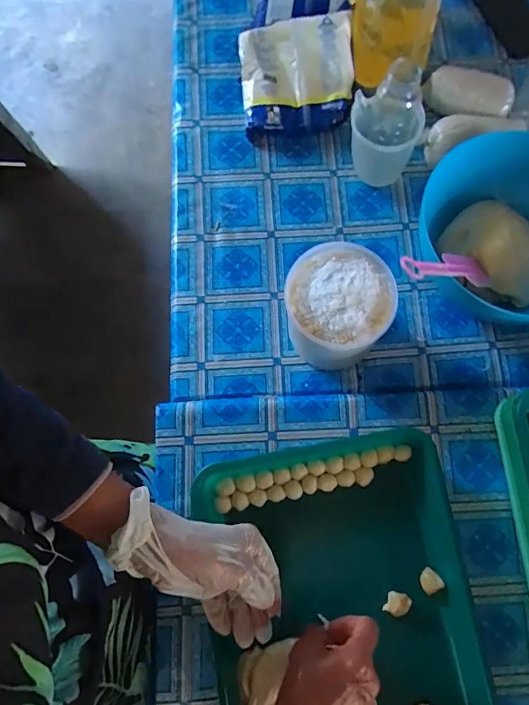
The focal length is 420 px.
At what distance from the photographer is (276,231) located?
0.62 meters

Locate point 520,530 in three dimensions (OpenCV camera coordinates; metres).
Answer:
(0.266, 0.186, 0.387)

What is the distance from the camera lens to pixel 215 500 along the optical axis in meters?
0.47

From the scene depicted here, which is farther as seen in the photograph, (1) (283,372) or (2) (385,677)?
(1) (283,372)

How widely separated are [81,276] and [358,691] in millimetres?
1303

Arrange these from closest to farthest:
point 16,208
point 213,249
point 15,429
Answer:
point 15,429 < point 213,249 < point 16,208

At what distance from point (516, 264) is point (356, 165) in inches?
10.71

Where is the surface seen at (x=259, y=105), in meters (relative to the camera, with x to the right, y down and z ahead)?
(0.000, -0.344, 0.643)

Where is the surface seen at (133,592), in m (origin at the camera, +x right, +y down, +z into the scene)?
(-0.123, 0.231, 0.391)

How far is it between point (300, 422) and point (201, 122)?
0.48 metres

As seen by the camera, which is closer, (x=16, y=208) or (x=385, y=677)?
(x=385, y=677)

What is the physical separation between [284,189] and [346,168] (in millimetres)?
99

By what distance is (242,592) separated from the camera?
334 millimetres

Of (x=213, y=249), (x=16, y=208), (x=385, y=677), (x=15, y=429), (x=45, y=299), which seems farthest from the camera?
(x=16, y=208)

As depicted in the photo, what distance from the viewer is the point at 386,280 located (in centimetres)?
47.5

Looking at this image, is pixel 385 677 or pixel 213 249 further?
pixel 213 249

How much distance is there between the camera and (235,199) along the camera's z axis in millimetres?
644

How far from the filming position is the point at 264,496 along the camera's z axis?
464 millimetres

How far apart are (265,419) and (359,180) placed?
38.4 centimetres

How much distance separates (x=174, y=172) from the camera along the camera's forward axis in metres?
0.66

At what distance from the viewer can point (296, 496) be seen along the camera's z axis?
45.9 cm

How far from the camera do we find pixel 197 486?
0.46m

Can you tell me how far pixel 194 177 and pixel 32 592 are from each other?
577 millimetres
